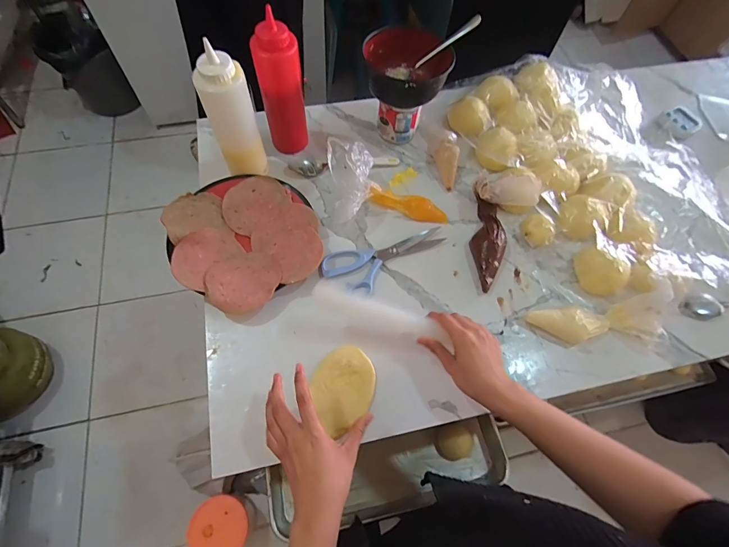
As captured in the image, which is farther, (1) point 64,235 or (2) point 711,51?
(2) point 711,51

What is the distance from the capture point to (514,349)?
1.770 ft

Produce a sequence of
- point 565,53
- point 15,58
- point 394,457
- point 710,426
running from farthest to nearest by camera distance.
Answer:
1. point 565,53
2. point 15,58
3. point 710,426
4. point 394,457

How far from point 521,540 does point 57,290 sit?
1730 mm

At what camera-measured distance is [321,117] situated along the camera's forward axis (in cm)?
70.9

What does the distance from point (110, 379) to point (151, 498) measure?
413 mm

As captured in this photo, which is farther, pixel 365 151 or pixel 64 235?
pixel 64 235

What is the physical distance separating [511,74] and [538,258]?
379 mm

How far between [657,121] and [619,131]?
0.355ft

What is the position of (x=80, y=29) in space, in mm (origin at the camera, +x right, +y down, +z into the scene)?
(-1220, -1049, 1618)

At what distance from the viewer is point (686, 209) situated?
0.587 meters

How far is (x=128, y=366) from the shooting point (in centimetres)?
130.4

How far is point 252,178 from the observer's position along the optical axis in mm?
606

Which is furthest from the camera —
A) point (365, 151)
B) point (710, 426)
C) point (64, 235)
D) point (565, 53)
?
point (565, 53)

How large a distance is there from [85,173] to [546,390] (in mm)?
1979

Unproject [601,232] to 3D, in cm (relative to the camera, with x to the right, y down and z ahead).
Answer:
(36.2, -6.3, 57.4)

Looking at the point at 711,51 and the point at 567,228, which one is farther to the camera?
the point at 711,51

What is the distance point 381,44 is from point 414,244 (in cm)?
34.2

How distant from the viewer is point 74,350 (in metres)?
1.326

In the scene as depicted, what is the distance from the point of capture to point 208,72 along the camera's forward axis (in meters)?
0.469

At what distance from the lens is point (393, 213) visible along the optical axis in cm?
61.3

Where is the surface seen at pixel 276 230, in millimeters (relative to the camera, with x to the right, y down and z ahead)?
(-137, -67, 587)

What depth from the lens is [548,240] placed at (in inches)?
22.76
